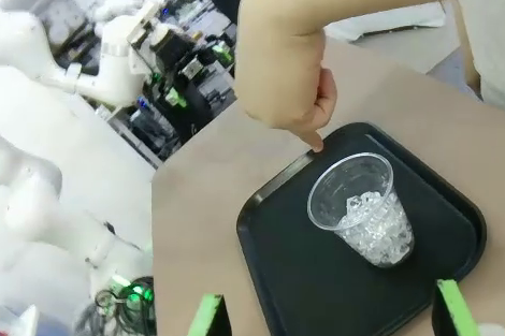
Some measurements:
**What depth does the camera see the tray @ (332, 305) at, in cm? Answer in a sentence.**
From where the picture was taken, the tray @ (332, 305) is about 41.4 cm away.

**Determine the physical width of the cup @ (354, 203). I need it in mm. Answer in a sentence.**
A gripper closing on the cup @ (354, 203) needs an opening of about 82 mm.

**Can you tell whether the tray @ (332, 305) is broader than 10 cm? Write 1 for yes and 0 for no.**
1

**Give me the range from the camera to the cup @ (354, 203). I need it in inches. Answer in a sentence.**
The range from the camera to the cup @ (354, 203) is 16.1 in.

